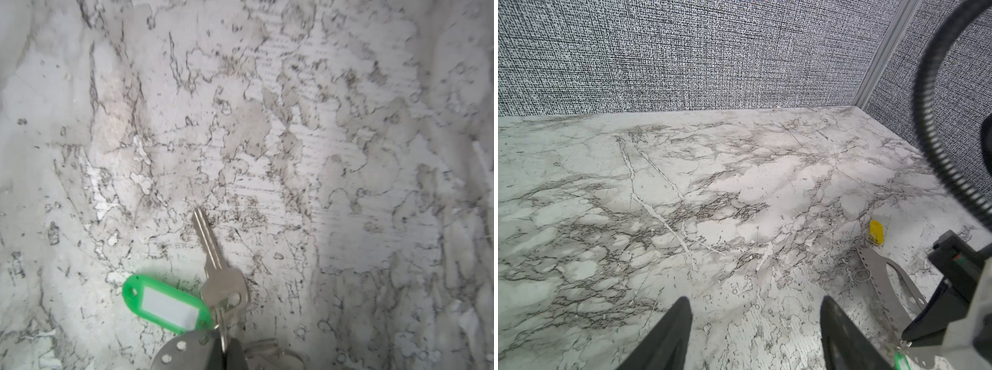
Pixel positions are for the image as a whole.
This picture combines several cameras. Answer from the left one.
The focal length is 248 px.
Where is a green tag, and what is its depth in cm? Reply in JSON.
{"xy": [167, 302], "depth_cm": 12.3}
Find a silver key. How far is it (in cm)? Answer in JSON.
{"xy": [215, 263], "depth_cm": 13.2}
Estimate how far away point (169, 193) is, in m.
0.13
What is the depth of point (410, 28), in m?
0.14
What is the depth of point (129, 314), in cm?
13.1
